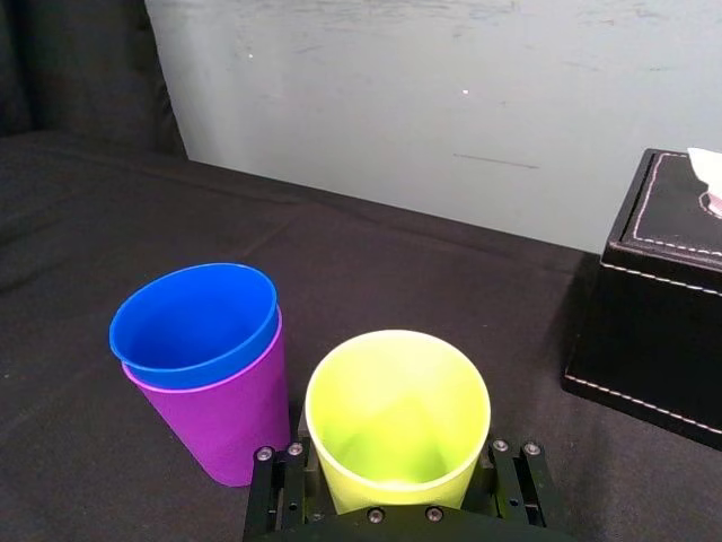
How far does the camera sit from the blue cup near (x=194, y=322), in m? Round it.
0.21
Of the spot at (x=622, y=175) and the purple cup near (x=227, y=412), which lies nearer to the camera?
purple cup near (x=227, y=412)
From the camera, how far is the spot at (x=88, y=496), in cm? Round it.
21
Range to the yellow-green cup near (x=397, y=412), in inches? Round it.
7
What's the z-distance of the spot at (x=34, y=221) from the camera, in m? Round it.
0.45
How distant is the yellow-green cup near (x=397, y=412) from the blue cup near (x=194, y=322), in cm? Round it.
10
